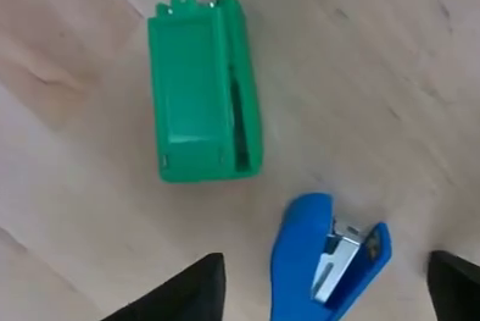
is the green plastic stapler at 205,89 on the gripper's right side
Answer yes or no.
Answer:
no
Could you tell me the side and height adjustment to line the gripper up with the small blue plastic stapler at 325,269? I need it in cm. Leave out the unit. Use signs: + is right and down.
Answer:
[-0.4, -0.6]
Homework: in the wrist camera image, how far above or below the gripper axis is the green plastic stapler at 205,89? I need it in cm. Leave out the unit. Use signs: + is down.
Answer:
-5.0
